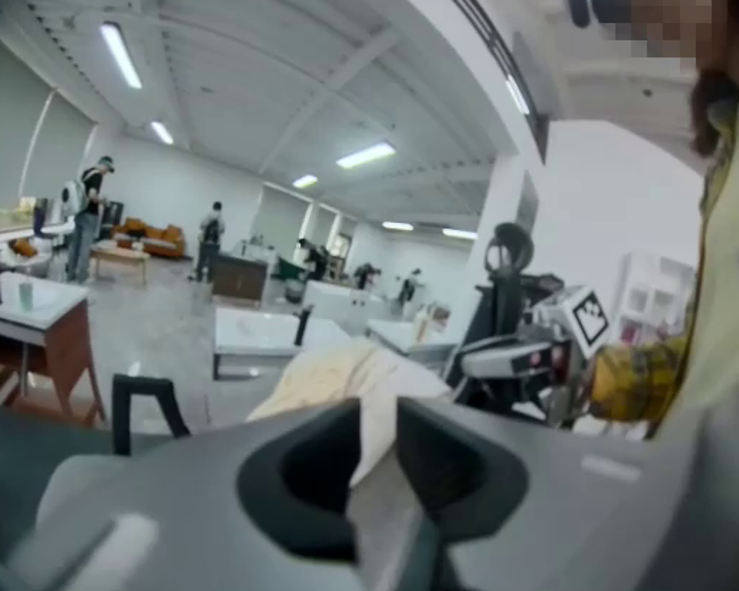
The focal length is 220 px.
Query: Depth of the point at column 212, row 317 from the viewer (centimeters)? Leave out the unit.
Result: 248.5
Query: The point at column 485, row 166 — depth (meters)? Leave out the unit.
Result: 2.280
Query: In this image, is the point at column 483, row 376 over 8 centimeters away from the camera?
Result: yep
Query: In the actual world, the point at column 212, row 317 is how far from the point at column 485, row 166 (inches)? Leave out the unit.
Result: 157.7
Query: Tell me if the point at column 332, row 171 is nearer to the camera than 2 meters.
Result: nope
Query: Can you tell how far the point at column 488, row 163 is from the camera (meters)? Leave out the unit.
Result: 2.246
